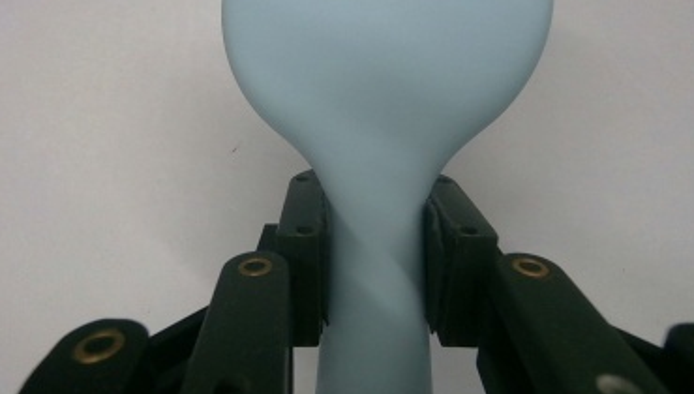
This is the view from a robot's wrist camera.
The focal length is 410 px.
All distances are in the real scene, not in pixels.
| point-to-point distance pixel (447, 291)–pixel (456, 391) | 8 cm |
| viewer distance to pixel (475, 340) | 8 cm |
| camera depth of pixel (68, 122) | 19 cm |
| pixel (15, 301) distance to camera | 16 cm |
